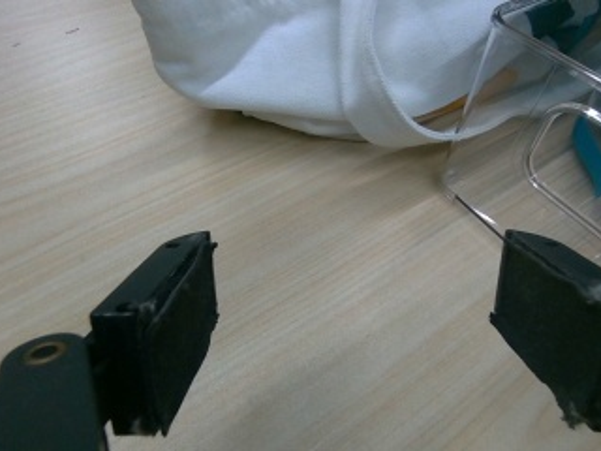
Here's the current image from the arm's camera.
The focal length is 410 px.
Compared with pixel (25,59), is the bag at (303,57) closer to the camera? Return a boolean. True
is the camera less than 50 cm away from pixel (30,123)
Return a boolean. True
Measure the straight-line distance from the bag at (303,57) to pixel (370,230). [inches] Estimated: 3.3 in.
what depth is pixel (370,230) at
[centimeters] The camera is 17.5 cm from pixel (370,230).
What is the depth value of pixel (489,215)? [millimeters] The depth is 177 mm.
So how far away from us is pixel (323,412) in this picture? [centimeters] It's about 13.0 cm away.
